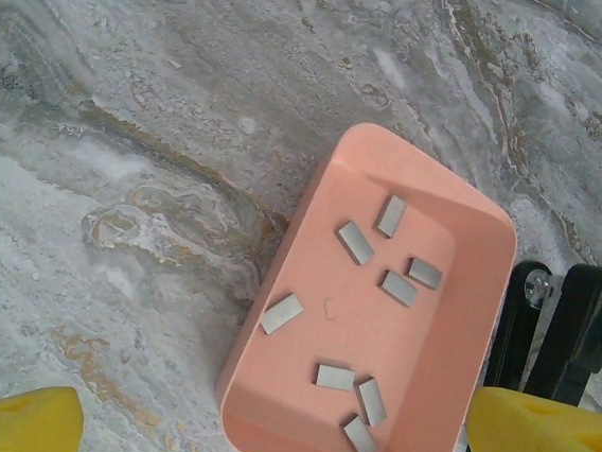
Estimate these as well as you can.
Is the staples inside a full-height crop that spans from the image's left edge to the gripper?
No

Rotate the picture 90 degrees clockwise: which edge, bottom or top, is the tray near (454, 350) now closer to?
Bottom

